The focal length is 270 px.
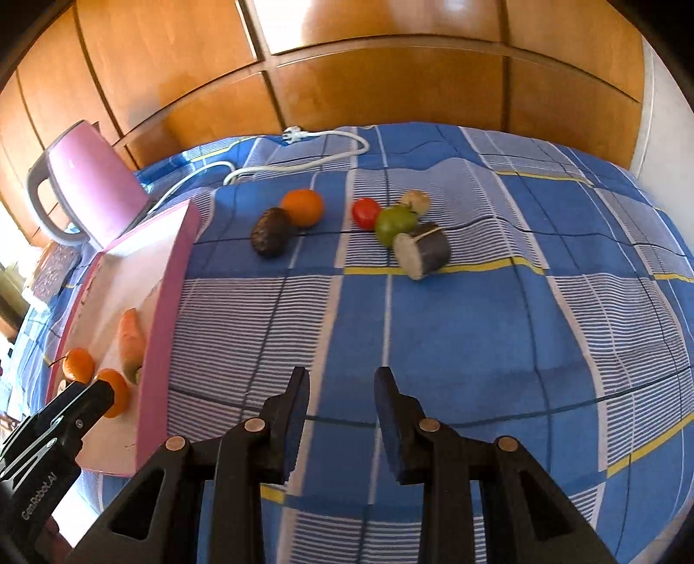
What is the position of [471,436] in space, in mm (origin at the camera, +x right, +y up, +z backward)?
(65, -67, -109)

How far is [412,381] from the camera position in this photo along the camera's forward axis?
136 millimetres

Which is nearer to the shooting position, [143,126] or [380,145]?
[380,145]

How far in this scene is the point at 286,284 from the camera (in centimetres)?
19.8

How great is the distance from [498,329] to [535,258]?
0.082m

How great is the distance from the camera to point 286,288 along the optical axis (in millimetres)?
195

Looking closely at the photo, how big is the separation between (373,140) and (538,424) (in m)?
0.373

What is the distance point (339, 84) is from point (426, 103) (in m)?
0.141

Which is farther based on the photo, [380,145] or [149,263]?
[380,145]

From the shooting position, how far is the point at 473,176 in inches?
9.10

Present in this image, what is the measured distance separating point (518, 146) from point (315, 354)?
395 mm

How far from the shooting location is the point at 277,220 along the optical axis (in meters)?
0.202

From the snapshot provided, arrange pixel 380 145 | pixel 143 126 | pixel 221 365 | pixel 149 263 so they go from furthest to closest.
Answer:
pixel 143 126
pixel 380 145
pixel 149 263
pixel 221 365

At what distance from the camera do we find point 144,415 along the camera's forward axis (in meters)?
0.118

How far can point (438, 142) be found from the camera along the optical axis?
281 mm

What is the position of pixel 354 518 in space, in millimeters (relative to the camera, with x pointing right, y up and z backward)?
(6, -103, -96)

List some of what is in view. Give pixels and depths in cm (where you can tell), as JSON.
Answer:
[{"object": "carrot", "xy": [131, 339], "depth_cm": 15.5}, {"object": "kettle", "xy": [90, 190]}, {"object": "green fruit", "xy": [393, 223], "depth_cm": 18.4}]

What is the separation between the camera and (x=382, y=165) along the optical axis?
0.277 m
